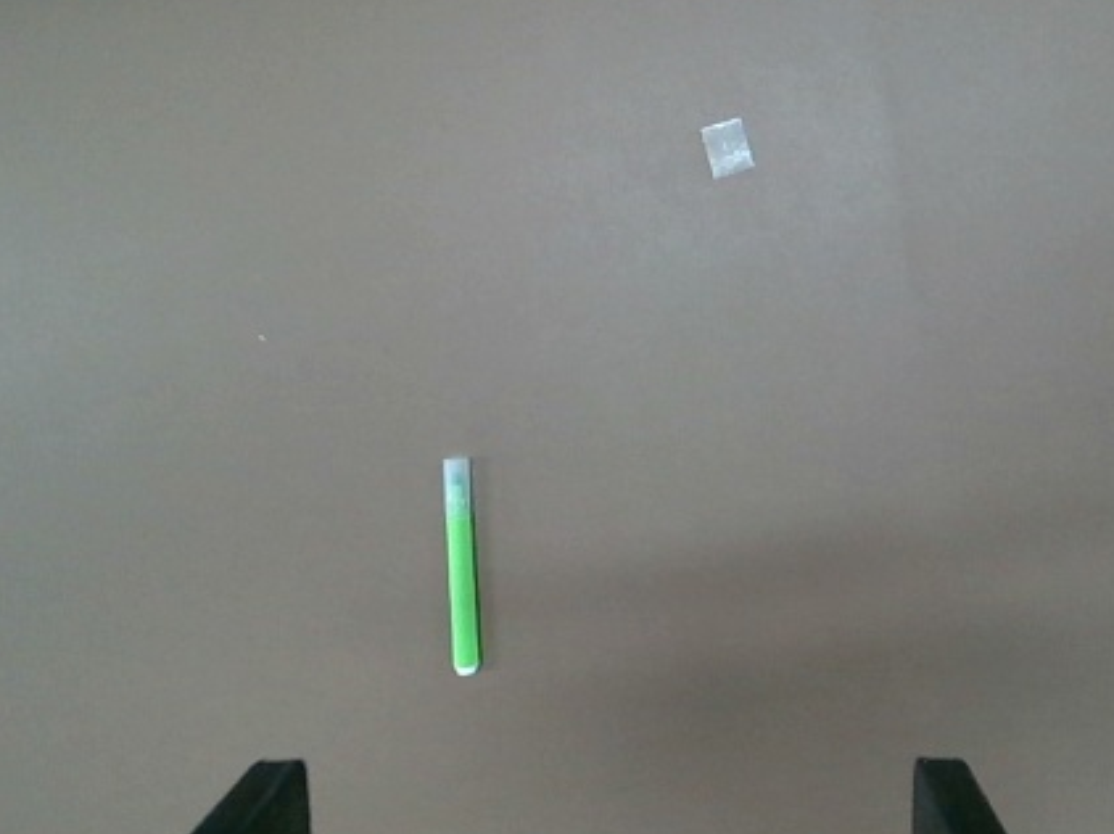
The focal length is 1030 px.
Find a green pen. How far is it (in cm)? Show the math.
Position in the image: (460, 568)
Endpoints: (457, 457), (467, 673)
Apparent span = √((467 − 457)² + (673 − 457)²) = 216 px
Physical span ≈ 13.2 cm
Depth = focal length × physical span / apparent span = 1030 × 13.2 / 216 = 62.9 cm
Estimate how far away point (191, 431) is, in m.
0.631
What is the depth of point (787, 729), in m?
0.607
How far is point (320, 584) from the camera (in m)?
0.631
